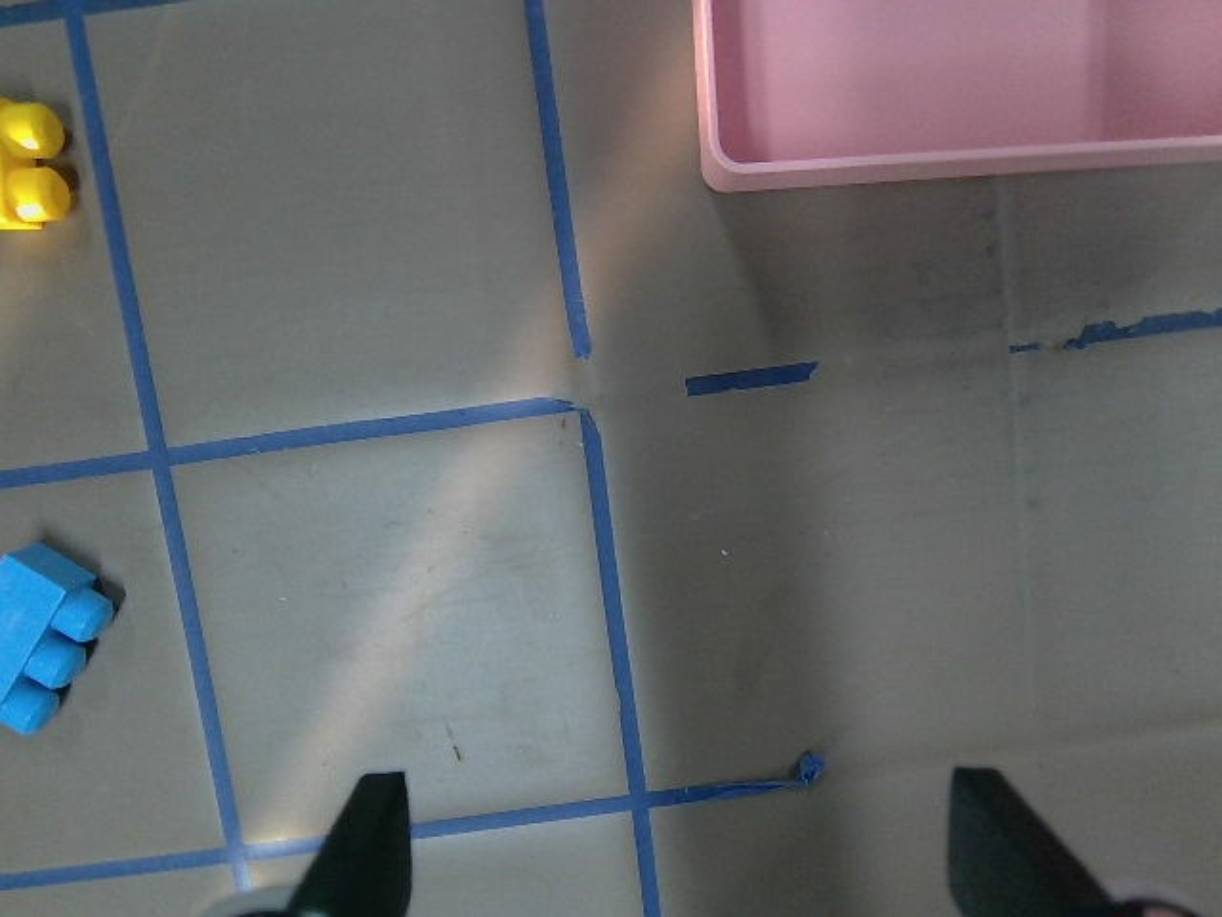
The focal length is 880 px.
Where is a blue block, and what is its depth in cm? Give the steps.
Position in the image: (52, 610)
Opposite edges: (57, 554), (57, 709)
Span in pixels = 709 - 554 = 155 px
Physical span ≈ 9.1 cm
Depth = focal length · physical span / span in pixels = 880 · 9.1 / 155 = 51.7 cm
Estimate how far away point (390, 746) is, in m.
0.520
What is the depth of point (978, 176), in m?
0.484
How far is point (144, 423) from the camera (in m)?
0.493
